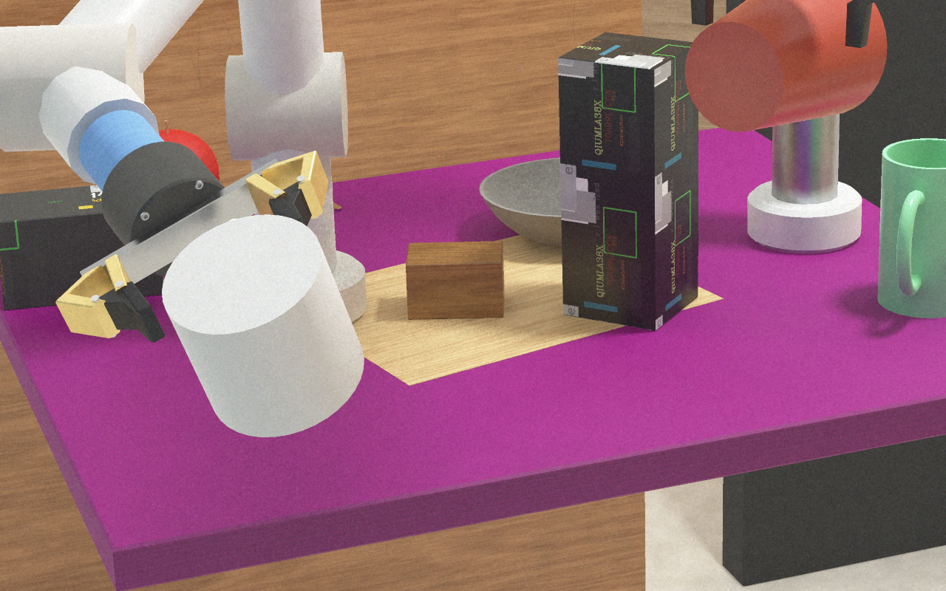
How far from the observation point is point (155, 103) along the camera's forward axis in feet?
7.347

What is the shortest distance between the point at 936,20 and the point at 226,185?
3.334 feet

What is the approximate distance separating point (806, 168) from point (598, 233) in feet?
0.717

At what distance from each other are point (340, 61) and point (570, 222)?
20.0 centimetres

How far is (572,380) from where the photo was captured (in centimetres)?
163.4

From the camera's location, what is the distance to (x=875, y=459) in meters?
3.076

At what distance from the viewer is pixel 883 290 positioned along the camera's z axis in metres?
1.735

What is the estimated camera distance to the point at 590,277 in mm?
1722

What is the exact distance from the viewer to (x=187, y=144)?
193.2 centimetres

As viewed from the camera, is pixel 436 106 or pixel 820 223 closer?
pixel 820 223

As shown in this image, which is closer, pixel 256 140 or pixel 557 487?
pixel 557 487

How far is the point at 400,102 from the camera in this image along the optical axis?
2.323 m

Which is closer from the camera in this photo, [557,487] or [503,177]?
[557,487]

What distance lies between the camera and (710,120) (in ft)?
4.437

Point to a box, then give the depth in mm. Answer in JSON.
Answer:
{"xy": [628, 180], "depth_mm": 1679}

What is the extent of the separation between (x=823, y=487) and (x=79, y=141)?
1.842 metres

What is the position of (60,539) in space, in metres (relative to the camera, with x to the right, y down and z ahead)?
(-0.405, 0.240, 2.356)

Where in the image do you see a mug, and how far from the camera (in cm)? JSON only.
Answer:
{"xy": [264, 325], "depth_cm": 119.4}

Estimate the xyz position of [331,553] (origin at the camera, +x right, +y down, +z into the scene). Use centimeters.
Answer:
(-14.5, 26.5, 246.5)
